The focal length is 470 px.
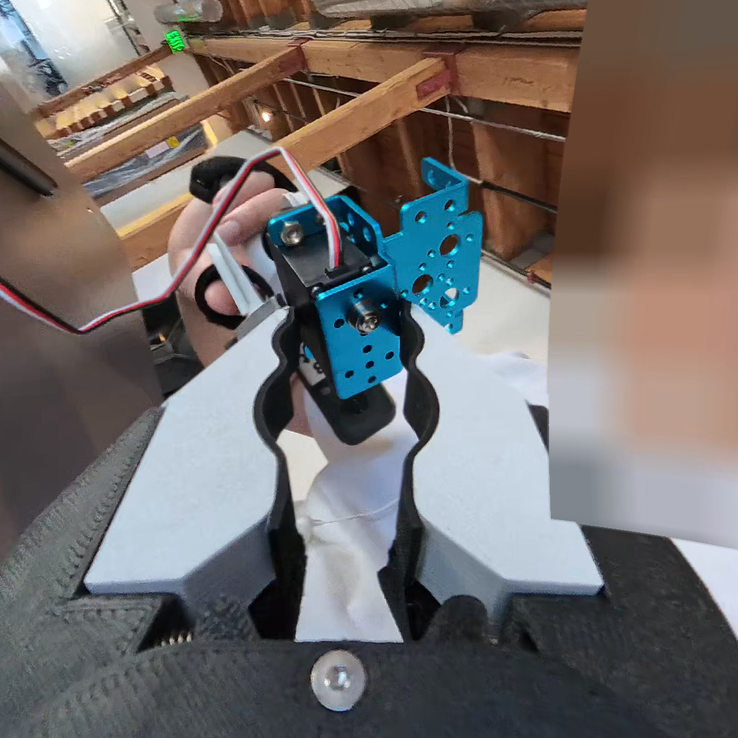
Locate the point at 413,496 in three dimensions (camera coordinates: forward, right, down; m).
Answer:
(0.076, 0.007, 0.020)

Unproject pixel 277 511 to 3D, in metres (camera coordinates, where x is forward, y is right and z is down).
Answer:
(0.074, -0.014, 0.022)

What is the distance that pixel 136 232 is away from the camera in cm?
233.2

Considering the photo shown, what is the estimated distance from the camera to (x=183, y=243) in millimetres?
280

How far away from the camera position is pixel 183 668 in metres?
0.052

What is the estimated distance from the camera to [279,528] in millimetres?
73

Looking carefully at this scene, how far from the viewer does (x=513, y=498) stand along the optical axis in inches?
3.00

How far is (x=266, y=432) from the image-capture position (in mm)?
94

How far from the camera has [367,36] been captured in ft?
11.237

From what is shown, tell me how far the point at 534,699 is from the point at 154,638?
0.148 ft

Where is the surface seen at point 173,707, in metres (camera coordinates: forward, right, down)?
(0.049, -0.020, 0.035)

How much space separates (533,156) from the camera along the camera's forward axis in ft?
10.062

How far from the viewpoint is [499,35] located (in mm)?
2392
